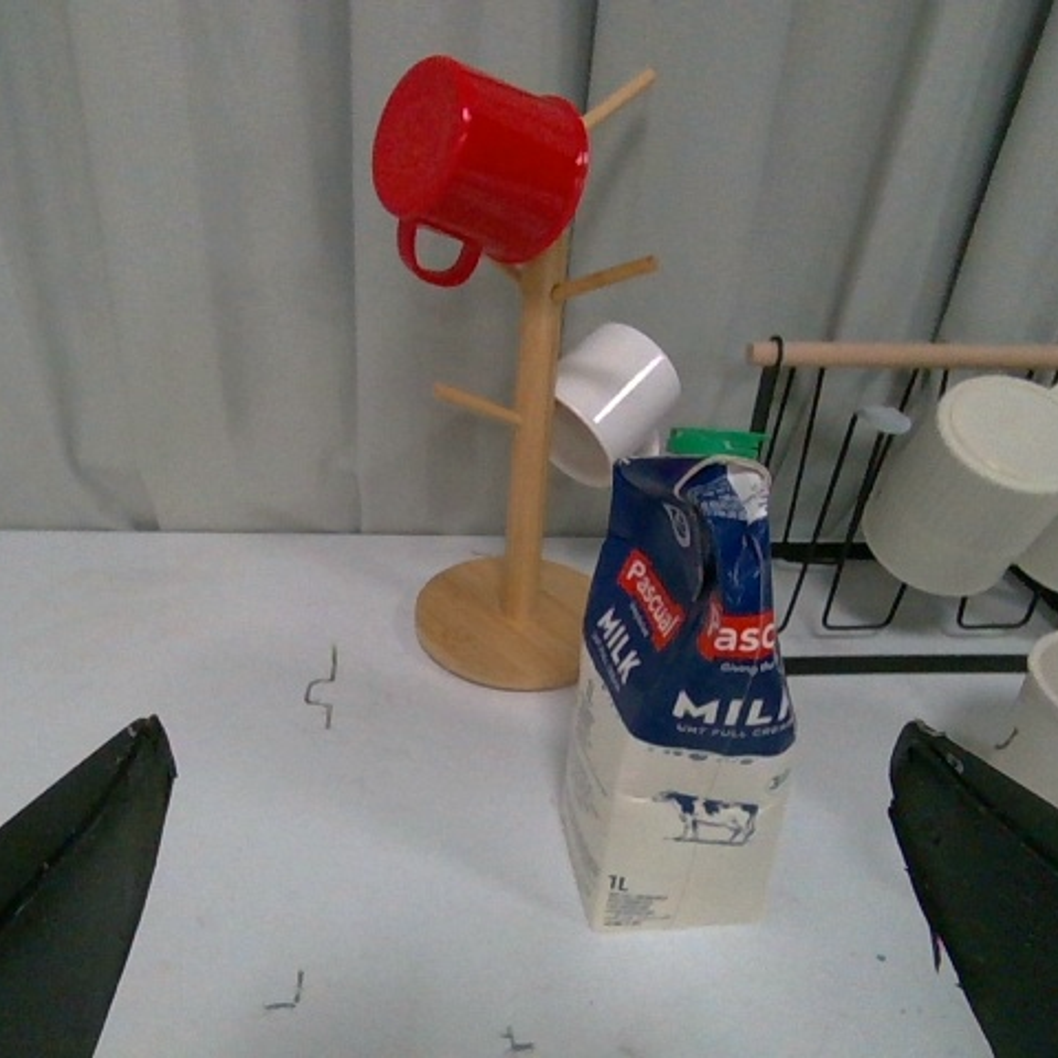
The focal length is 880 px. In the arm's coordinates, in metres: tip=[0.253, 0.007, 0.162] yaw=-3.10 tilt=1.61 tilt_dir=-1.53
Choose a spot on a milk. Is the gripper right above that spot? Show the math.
Milk: at (682, 664)
Where the gripper would land: below the image
Error right in the image ~ 0.078 m
Error up in the image ~ 0.159 m
Image right, in the arm's axes = (cos(yaw), sin(yaw)) = (cos(-3.10), sin(-3.10)) = (-0.999, -0.042)
Image up, in the arm's axes = (-sin(yaw), cos(yaw)) = (0.042, -0.999)
Move = error right * image right + error up * image up = 0.078 * (-0.999, -0.042) + 0.159 * (0.042, -0.999) = (-0.071, -0.162) m
Goal = tip + move = (0.253, 0.007) + (-0.071, -0.162) = (0.182, -0.155) m
Length of the move = sqrt((-0.071)**2 + (-0.162)**2) = 0.177 m
Lined up (within 0.02 m)? 0.177 >= 0.02, so no
